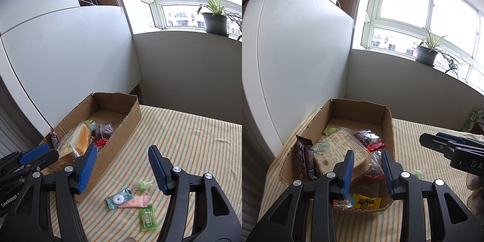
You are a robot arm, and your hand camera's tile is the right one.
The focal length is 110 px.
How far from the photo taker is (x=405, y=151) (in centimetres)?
26.8

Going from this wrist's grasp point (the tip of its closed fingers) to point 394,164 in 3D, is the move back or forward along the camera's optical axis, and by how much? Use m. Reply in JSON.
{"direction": "back", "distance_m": 0.041}

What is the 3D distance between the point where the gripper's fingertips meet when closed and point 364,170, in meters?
0.045

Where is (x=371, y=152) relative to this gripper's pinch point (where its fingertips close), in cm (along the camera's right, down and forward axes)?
(1.0, 2.3, 9.1)

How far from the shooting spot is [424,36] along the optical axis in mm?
962

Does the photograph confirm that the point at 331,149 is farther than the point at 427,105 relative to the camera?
No

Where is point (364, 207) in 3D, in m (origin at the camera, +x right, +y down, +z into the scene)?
(0.001, 0.136, 0.144)

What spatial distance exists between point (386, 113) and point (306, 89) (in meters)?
0.235

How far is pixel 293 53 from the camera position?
0.613ft

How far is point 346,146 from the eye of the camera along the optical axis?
0.182 meters

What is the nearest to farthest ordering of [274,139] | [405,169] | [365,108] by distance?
[274,139]
[405,169]
[365,108]

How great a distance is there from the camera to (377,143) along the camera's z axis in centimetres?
23.8

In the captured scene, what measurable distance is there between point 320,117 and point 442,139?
0.820 ft

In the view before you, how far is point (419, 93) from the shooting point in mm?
708

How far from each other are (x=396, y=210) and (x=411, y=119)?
0.774 m

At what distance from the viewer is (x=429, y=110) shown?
0.767 metres

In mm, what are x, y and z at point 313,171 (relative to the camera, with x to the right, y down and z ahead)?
(-86, 85, 169)

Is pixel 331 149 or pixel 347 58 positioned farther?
pixel 347 58

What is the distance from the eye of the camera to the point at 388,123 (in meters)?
0.273

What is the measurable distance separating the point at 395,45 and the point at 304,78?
1.335 m

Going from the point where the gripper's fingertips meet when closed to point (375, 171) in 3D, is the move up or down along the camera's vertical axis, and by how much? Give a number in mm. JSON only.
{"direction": "down", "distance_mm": 44}

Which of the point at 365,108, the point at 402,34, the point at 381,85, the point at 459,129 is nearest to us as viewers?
the point at 365,108

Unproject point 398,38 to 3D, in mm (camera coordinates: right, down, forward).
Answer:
(420, -1015, 1096)

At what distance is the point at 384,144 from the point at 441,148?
0.134 metres

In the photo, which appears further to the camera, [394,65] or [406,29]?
[406,29]

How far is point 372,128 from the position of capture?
0.319 metres

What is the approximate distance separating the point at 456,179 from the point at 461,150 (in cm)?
23.7
